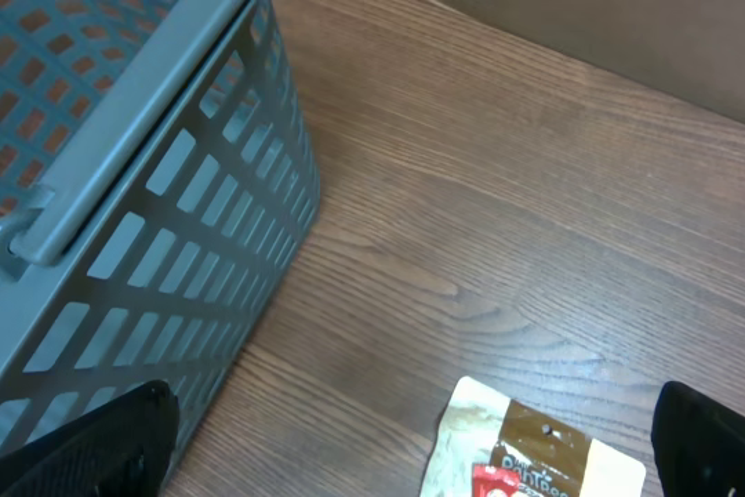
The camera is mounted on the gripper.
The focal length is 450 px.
[INFO] wrist cam up-down from the gripper's centerline to the brown snack bag near 495,434 (inches): down 8.2
[INFO] gripper lateral delta to the grey basket near 137,254 (inches): left 4.4
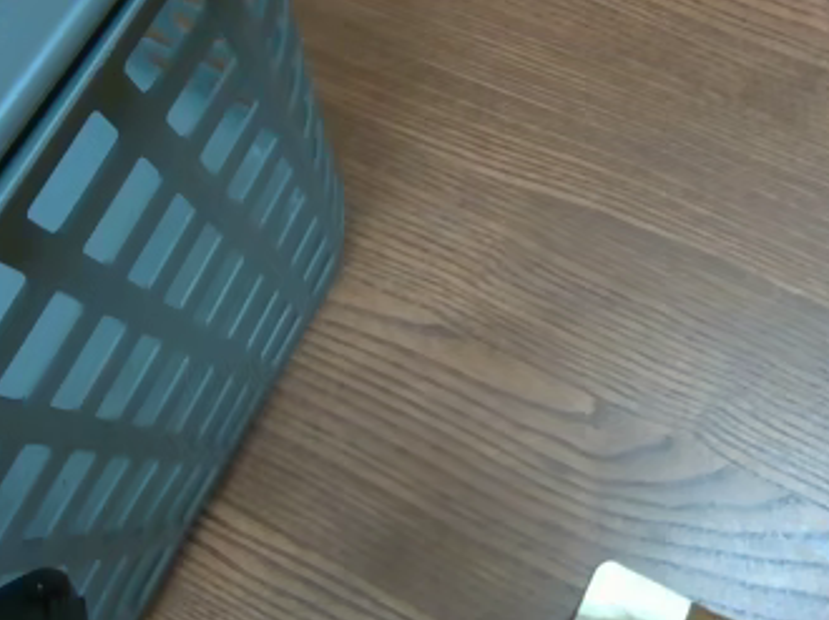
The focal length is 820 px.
[INFO] gripper lateral delta to the grey basket near 11,330 (inches): left 4.4
